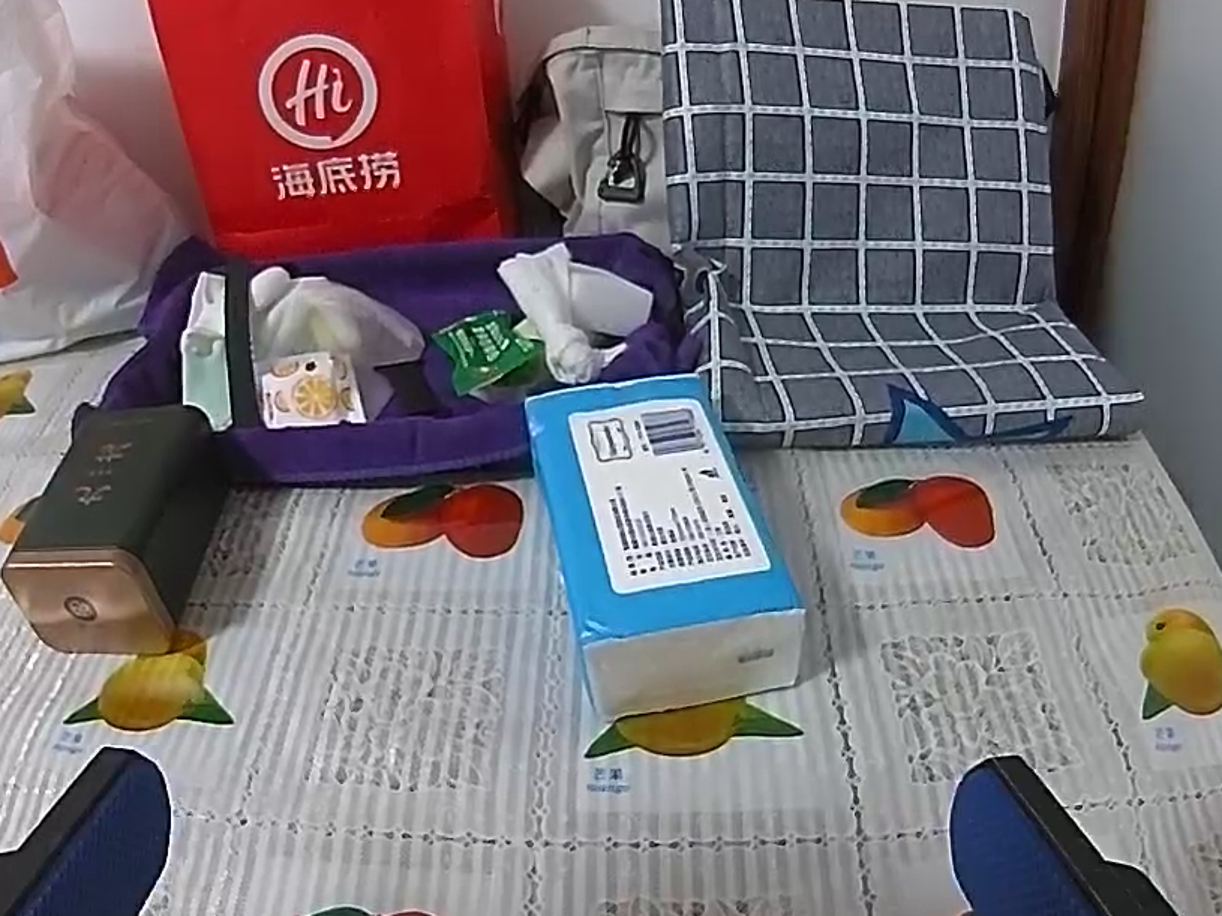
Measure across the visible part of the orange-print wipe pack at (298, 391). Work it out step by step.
Actual span ≈ 5.8 cm
Edge pixels: (260, 395), (357, 386)
Span in the image = √((357 - 260)² + (395 - 386)²) = 97 px
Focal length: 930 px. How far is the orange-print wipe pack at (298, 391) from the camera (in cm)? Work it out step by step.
Depth = focal length · actual span / span in the image = 930 · 5.8 / 97 = 55.6 cm
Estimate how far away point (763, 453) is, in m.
0.492
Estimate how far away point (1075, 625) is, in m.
0.389
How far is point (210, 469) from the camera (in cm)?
47.4
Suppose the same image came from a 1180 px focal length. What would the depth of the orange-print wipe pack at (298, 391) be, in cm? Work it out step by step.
Depth = focal length · actual span / span in the image = 1180 · 5.8 / 97 = 70.6 cm
